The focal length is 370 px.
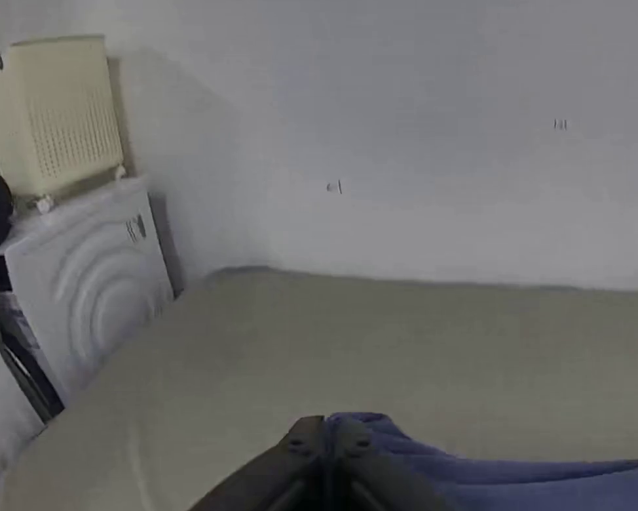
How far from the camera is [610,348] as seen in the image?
681 millimetres

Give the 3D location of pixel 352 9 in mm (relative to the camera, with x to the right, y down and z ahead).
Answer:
(83, -657, 853)

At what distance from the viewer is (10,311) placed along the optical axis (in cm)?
68.2

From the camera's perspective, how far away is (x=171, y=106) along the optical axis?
1105mm

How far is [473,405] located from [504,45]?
0.865m

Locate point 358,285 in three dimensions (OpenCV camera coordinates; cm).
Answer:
(11.5, 8.6, 107.7)

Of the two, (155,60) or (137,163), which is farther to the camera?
(137,163)

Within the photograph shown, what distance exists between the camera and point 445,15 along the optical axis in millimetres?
798

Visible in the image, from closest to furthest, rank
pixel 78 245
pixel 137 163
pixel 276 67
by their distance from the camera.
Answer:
pixel 78 245 → pixel 276 67 → pixel 137 163

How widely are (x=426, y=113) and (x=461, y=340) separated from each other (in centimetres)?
59.2

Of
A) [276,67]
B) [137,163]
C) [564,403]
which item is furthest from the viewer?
[137,163]

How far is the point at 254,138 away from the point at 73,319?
73.0cm

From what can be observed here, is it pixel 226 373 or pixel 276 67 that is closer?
pixel 226 373

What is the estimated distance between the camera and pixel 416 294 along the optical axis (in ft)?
3.295

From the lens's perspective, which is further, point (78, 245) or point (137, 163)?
point (137, 163)

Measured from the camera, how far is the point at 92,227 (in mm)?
900

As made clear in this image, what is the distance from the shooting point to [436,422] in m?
0.590

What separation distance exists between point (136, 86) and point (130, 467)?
3.759ft

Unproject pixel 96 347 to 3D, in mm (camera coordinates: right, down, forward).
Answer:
(-620, 251, 897)

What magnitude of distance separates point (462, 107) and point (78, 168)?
1.120 m

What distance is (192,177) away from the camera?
3.926 feet

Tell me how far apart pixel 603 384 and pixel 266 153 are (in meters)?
1.069

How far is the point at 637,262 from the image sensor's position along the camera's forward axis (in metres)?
0.896
